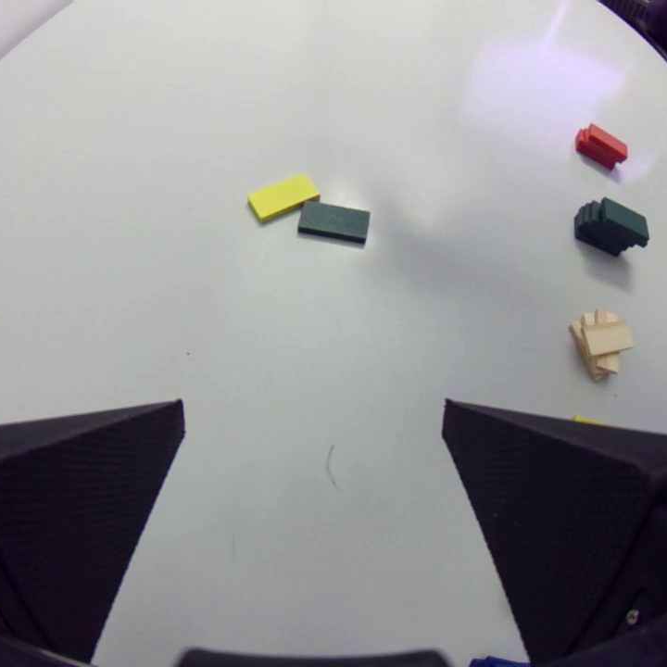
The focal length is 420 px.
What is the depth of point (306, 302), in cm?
23.5
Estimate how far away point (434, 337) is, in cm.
22.8
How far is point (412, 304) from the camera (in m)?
0.236
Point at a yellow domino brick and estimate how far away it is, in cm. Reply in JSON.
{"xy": [273, 200], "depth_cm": 25.8}
